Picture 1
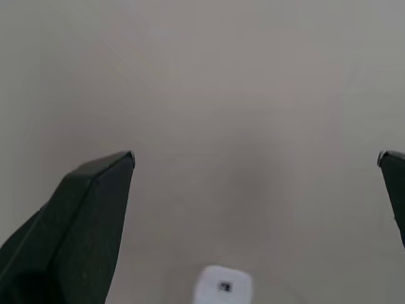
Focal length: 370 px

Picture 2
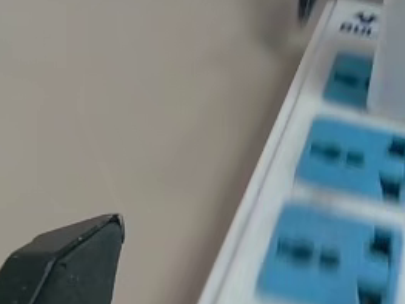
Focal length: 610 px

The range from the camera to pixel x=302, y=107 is 19.7 cm.
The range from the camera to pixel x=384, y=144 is 18.3 cm.
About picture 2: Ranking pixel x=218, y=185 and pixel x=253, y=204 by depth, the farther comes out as pixel x=218, y=185.
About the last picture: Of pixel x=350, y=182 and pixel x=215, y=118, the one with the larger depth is pixel x=215, y=118.
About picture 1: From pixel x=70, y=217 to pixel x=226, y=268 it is 8.4 cm.
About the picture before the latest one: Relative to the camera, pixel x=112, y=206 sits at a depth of 8.6 cm.
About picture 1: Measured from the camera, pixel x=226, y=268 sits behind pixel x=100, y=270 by 6.1 cm.
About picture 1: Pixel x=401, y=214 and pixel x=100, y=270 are 7.0 cm apart.
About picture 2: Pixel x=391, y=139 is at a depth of 18.5 cm.
